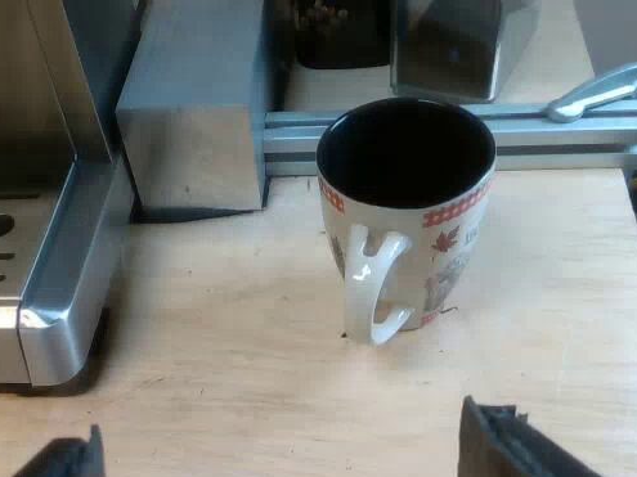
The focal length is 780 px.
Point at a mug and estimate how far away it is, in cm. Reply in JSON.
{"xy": [408, 219], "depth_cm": 34.2}
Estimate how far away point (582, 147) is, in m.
0.486
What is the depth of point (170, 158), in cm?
47.1
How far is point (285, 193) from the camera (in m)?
0.511
